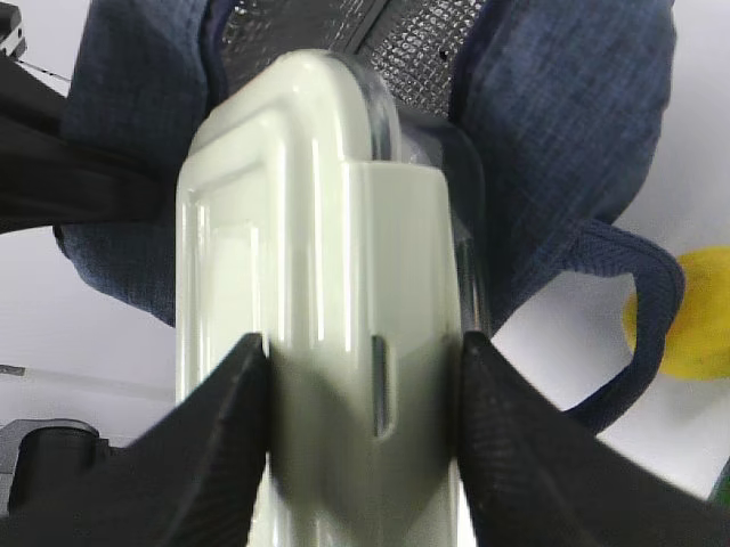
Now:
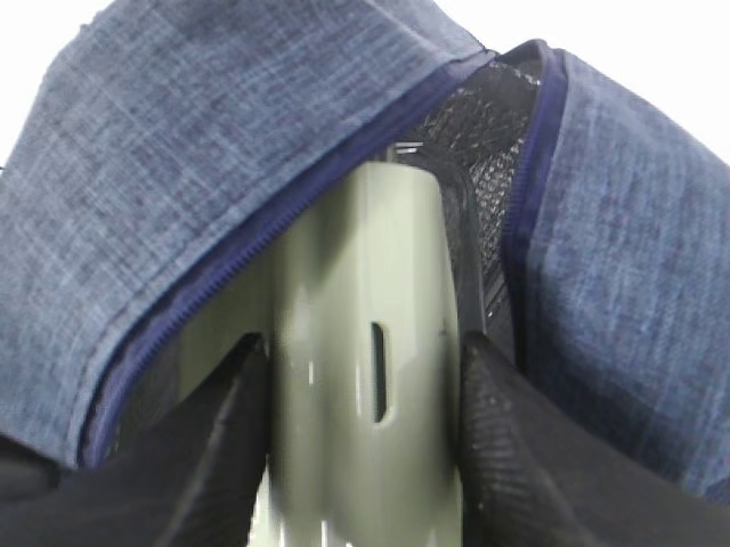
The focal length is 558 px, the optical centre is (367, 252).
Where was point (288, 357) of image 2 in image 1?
moved
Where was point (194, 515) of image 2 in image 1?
on the gripper
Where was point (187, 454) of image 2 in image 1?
on the gripper
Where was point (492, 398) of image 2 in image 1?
on the gripper
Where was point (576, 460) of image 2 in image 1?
on the gripper
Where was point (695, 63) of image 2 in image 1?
out of view
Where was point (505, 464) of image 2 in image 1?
on the gripper
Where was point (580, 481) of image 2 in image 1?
on the gripper
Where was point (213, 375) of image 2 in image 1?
on the gripper
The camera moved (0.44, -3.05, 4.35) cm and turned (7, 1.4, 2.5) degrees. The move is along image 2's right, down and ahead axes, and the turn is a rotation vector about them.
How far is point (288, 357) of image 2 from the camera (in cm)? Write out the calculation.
Match in image 1: it moved, so can't triangulate
Depth: about 10.4 cm
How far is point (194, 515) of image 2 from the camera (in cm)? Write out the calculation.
Match in image 1: it moves with the camera, so can't triangulate
Depth: about 6.5 cm
